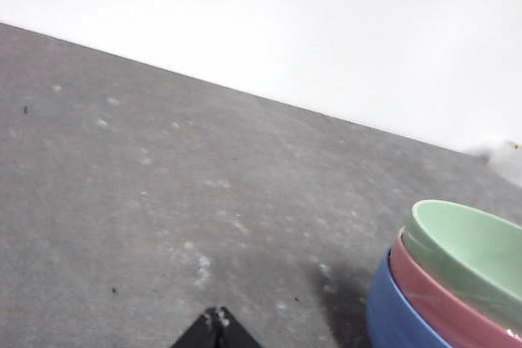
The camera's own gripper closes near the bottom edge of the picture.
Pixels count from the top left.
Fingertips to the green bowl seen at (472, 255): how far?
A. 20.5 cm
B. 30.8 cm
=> B
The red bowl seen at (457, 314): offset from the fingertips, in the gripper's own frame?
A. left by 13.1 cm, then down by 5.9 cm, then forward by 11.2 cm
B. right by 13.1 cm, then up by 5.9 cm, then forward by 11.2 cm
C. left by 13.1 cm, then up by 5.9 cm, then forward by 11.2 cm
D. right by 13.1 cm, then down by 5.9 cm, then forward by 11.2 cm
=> D
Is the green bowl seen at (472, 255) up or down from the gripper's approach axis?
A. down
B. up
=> A
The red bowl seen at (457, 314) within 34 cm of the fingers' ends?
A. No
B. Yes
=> B
